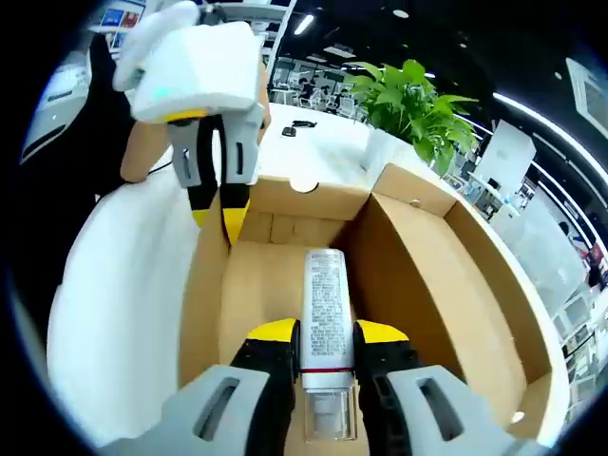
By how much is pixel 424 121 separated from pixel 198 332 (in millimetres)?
526

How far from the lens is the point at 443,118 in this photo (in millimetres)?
344

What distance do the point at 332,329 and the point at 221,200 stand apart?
0.135 meters

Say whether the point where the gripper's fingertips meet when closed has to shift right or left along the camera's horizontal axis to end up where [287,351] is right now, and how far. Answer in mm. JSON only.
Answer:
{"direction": "left", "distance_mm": 24}

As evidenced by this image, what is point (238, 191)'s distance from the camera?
0.159 metres

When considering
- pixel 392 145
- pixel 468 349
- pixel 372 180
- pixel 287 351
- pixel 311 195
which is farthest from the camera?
pixel 372 180

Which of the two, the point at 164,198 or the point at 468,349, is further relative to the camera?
the point at 164,198

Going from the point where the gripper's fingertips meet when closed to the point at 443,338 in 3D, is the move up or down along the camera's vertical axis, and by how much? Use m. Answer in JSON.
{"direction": "down", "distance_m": 0.022}

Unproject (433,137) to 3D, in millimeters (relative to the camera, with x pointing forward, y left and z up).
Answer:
(385, -281, 226)

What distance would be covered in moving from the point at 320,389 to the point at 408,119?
1.651 feet

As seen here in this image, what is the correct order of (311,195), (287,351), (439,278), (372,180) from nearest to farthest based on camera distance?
(287,351), (439,278), (311,195), (372,180)

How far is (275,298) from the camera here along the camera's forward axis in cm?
19.4

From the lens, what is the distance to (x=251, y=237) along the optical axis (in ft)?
0.767

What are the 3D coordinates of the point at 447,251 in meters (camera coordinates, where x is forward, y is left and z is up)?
(0.194, -0.150, -0.023)

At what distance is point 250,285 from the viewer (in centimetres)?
19.6

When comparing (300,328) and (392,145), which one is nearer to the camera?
(300,328)

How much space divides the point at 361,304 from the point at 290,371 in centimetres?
16.3

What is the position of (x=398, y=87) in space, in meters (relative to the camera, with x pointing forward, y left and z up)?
(0.368, -0.199, 0.351)

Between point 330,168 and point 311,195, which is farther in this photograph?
point 330,168

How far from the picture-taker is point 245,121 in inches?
5.00

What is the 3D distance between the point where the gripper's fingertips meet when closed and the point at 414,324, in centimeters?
7.2

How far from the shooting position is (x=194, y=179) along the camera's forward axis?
143mm

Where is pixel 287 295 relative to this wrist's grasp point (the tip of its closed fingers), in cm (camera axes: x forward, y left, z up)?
(7.2, 4.2, -1.2)

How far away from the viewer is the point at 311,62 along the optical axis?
13.897ft

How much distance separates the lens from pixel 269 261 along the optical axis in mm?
226

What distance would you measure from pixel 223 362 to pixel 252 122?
0.197 metres

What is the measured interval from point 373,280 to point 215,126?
209mm
